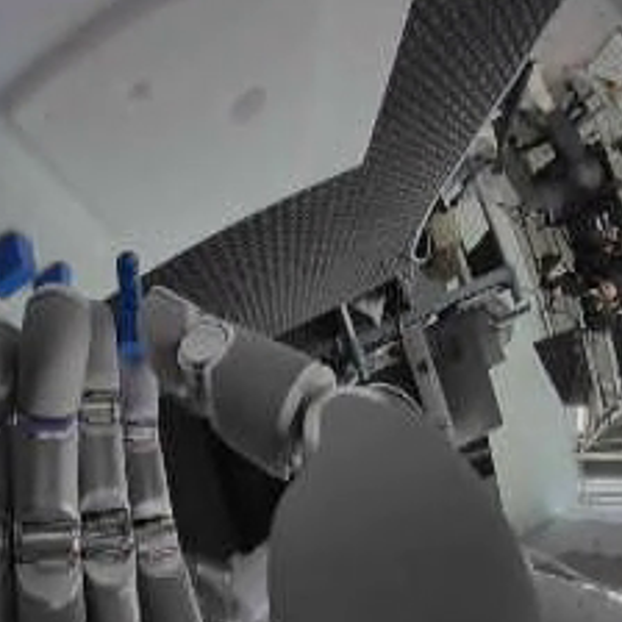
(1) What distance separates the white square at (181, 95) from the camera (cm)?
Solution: Depth: 13.6 centimeters.
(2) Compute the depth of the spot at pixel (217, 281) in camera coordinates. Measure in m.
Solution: The spot at pixel (217, 281) sits about 0.342 meters away.
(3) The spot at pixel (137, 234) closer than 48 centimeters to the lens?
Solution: Yes.
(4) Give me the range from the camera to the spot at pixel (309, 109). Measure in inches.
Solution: About 7.5 inches.
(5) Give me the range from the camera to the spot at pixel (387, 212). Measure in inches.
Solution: It's roughly 15.5 inches from the lens.
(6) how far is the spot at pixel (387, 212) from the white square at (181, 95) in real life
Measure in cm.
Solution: 28.7 centimeters
